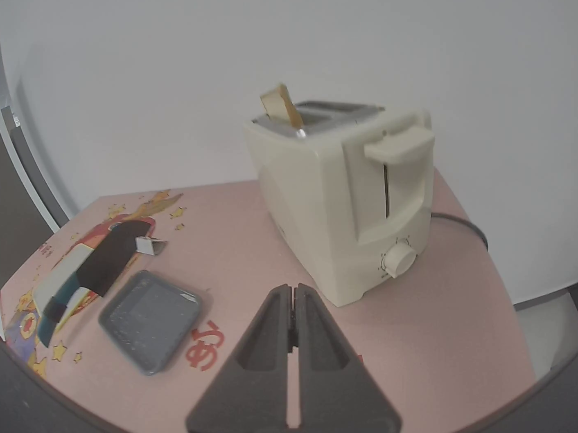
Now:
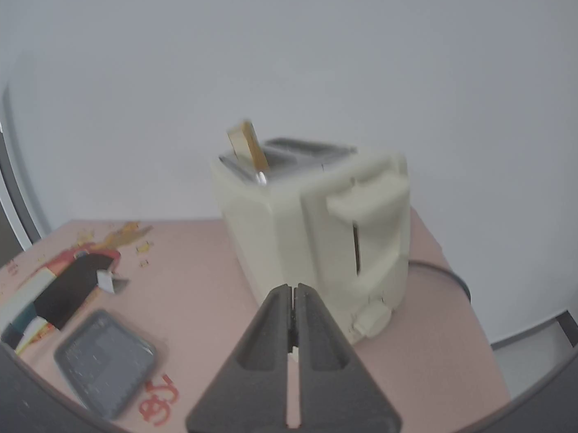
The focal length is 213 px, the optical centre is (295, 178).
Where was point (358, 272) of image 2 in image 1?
[387, 216]
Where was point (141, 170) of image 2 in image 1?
[169, 140]
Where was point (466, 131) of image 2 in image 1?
[486, 93]
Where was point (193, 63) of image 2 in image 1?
[215, 32]
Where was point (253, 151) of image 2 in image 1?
[289, 111]
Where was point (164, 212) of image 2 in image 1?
[194, 179]
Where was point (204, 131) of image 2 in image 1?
[231, 97]
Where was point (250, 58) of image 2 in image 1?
[273, 24]
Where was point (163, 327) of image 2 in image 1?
[205, 279]
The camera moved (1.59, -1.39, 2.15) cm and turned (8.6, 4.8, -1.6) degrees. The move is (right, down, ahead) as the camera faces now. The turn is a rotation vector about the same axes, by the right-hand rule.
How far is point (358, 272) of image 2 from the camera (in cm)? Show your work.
In image 1: (387, 216)
Lens distortion: too large to triangulate
Estimated depth ≈ 14.4 cm
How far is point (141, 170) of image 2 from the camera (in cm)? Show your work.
In image 1: (169, 140)
Lens distortion: too large to triangulate
Estimated depth ≈ 44.9 cm
